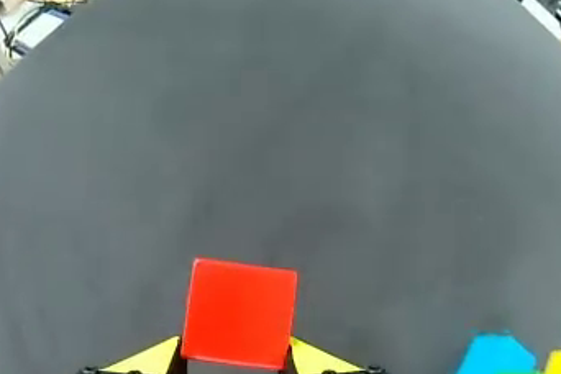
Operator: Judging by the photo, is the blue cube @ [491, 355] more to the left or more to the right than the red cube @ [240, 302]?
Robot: right
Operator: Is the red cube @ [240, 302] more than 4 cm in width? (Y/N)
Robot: N
